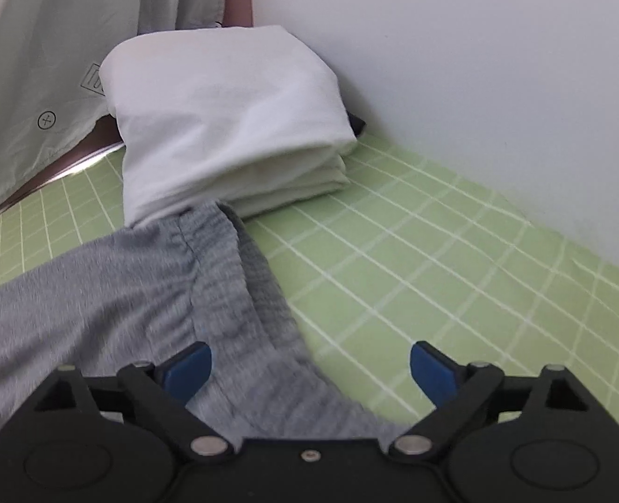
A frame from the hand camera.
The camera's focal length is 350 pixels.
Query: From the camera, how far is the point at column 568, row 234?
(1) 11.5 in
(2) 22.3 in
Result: 1
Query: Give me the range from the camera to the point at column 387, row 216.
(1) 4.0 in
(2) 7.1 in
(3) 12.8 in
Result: 3
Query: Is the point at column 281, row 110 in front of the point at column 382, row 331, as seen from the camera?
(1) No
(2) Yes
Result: 1
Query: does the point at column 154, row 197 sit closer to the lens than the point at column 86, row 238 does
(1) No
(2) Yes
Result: 2
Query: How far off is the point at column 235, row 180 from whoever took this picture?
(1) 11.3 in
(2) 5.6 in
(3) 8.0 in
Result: 1
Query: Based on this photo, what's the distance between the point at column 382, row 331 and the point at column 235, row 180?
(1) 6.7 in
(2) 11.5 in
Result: 1
